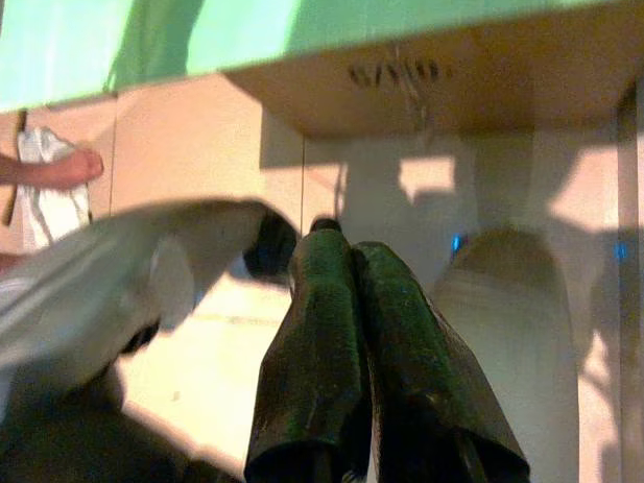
what is distance of the spot at pixel (x=351, y=8) to the camera
a: 4.2 in b: 9.0 in
b
Which is further into the scene, the spot at pixel (x=122, y=262) or the white cloth at pixel (x=45, y=210)?
a: the spot at pixel (x=122, y=262) b: the white cloth at pixel (x=45, y=210)
b
What depth would a depth sensor at the camera report for the spot at pixel (x=119, y=346)?
a: 10.4 in b: 4.9 in c: 2.3 in
a
please estimate depth for the spot at pixel (x=241, y=13)
a: 18.4 in b: 10.3 in
b
Can you tell me which is farther away, the spot at pixel (x=625, y=260) or the spot at pixel (x=277, y=152)?
a: the spot at pixel (x=277, y=152) b: the spot at pixel (x=625, y=260)
a
Let me know the depth of the spot at pixel (x=594, y=303).
a: 22.4 in b: 33.7 in c: 50.6 in d: 75.9 in
a
